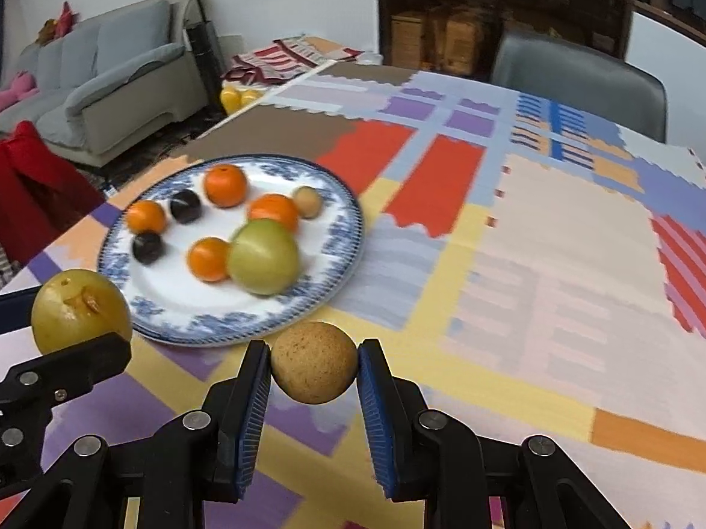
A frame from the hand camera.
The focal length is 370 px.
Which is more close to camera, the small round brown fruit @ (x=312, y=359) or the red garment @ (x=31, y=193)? the small round brown fruit
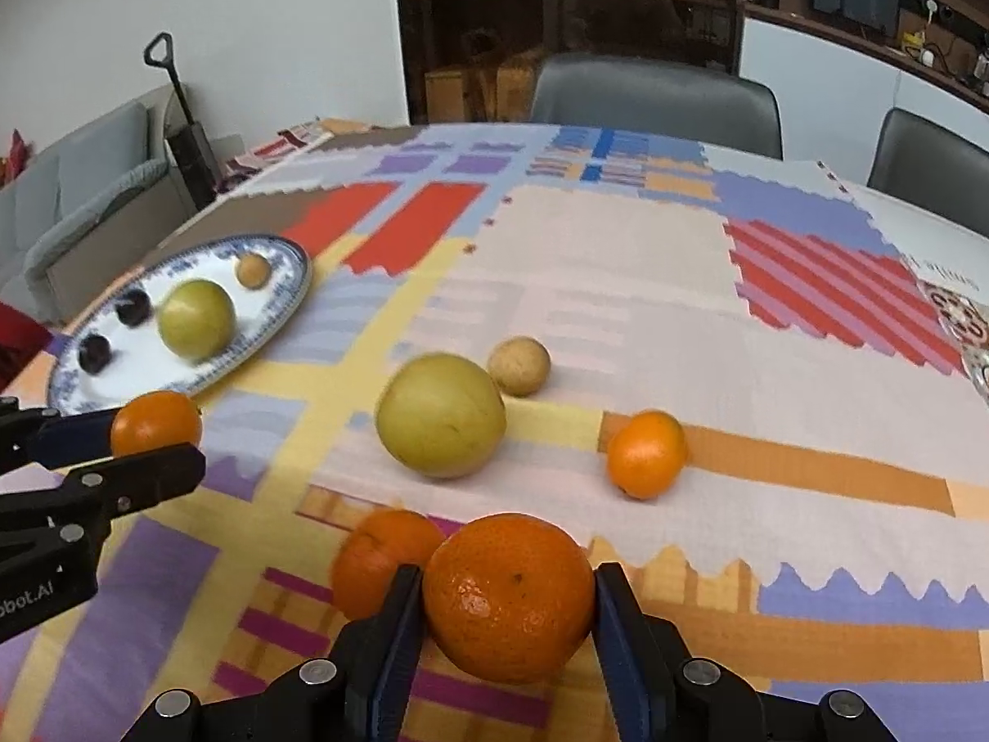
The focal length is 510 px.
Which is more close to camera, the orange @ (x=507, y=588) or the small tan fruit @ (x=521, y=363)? the orange
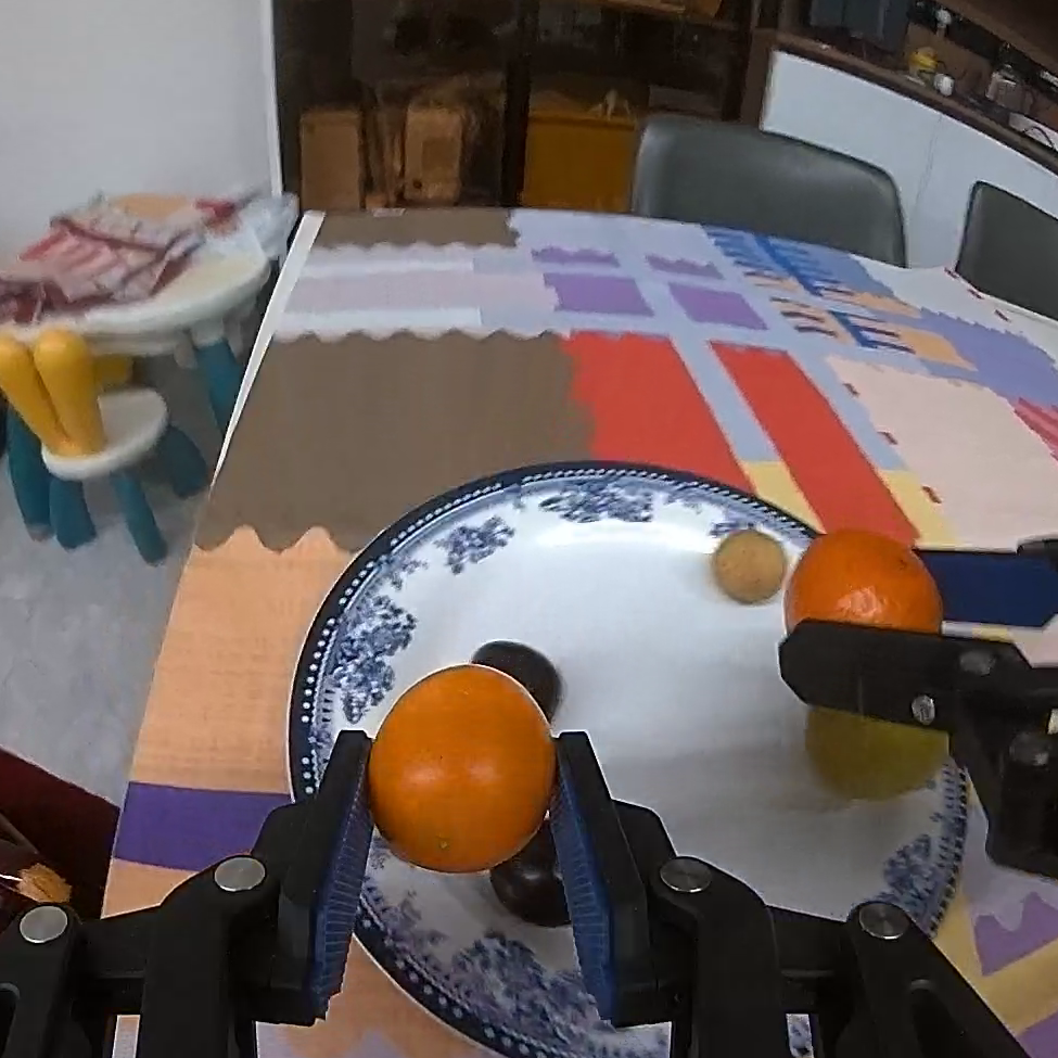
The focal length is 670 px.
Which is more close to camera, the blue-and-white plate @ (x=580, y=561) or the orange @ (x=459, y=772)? the orange
